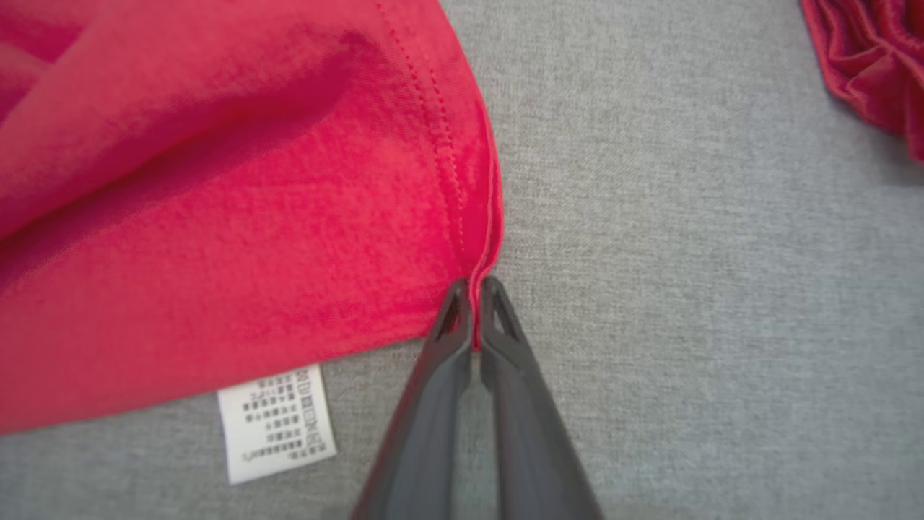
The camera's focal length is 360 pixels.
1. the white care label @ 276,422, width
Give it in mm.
Roughly 27 millimetres
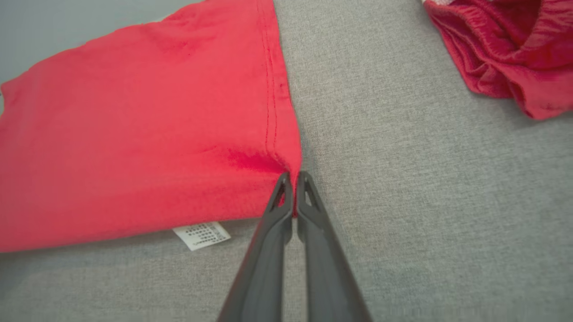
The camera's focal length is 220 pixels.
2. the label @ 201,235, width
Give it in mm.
Roughly 16 millimetres
